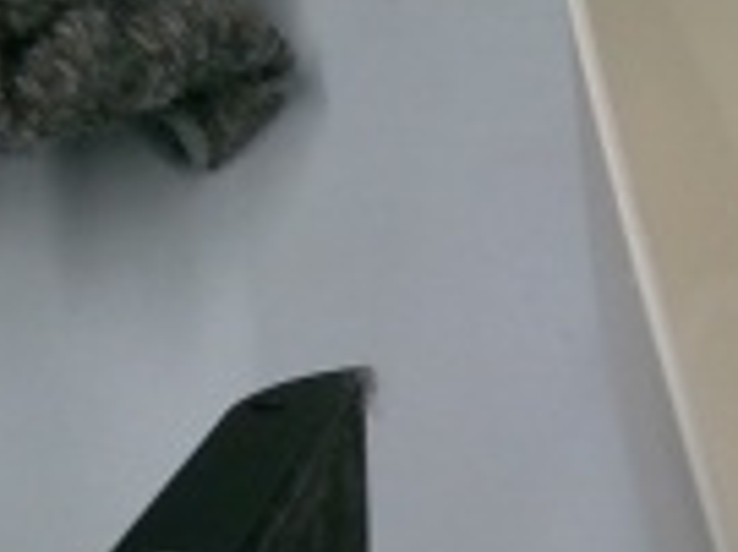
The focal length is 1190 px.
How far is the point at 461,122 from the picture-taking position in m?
0.31

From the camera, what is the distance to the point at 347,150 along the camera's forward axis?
1.023ft

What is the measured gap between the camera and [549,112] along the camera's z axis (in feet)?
1.00

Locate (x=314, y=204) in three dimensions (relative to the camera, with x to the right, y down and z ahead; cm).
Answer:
(-1.2, -1.7, 30.6)

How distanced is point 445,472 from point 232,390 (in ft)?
0.18

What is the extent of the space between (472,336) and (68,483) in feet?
0.32

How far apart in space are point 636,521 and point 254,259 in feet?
0.37

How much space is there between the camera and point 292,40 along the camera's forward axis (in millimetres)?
332

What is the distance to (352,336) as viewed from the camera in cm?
28.7

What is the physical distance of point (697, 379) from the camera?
0.854 feet

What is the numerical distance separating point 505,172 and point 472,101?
24 millimetres

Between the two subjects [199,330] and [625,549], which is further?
[199,330]

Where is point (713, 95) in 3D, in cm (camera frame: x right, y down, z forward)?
(7.0, -3.7, 23.6)

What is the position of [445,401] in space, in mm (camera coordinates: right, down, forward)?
(18, 29, 274)

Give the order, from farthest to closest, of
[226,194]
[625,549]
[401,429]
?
[226,194]
[401,429]
[625,549]

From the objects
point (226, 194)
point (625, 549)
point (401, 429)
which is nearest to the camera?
point (625, 549)

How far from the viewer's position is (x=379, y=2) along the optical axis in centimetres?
33.3

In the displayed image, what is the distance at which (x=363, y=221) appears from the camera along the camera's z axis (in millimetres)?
301

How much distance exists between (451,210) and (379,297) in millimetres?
29

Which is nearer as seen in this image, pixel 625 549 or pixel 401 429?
pixel 625 549

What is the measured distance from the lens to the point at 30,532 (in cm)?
27.8

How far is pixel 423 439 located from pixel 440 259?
0.05m
